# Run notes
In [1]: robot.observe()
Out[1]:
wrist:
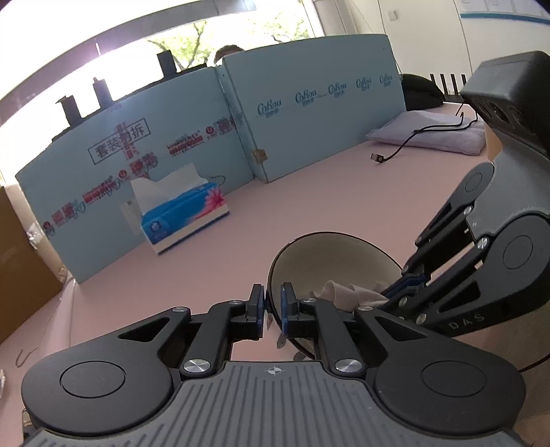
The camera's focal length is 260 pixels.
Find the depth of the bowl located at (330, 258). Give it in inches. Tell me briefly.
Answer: Roughly 7.8 inches.
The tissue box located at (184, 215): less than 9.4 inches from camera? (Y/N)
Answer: N.
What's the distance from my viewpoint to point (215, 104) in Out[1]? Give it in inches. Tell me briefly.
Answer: Estimated at 19.4 inches.
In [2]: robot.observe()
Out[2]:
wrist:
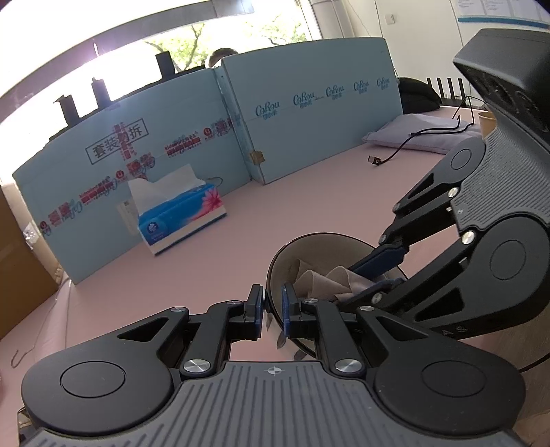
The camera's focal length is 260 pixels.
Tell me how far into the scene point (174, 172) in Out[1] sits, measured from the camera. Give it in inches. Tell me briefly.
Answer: 19.5 inches, roughly.
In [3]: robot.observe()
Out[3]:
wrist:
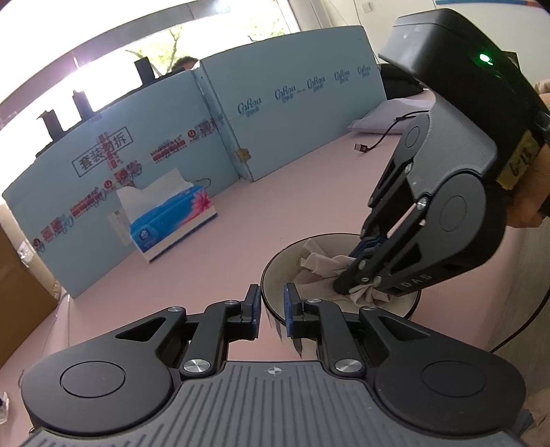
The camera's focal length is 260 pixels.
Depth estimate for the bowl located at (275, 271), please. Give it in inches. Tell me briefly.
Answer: About 7.4 inches.
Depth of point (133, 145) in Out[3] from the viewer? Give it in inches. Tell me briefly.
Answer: It's roughly 17.2 inches from the lens.
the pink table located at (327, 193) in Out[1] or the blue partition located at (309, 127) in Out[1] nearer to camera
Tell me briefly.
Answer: That's the pink table.
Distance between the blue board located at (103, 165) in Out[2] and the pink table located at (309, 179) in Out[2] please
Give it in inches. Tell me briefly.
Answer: Estimated: 16.5 inches.
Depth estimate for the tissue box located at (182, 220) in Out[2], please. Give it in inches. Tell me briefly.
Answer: About 16.9 inches.
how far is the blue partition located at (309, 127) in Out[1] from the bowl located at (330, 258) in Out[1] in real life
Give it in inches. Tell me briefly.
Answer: 16.5 inches or so.
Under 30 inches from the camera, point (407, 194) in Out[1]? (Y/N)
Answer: Y.
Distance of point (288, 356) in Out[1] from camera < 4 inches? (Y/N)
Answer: N.
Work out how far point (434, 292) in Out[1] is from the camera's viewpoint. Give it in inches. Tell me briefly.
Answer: Roughly 4.7 inches from the viewpoint.
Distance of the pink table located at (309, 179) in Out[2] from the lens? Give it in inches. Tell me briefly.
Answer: I'd estimate 20.1 inches.
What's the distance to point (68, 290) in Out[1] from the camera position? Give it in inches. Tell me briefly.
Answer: The depth is 17.1 inches.
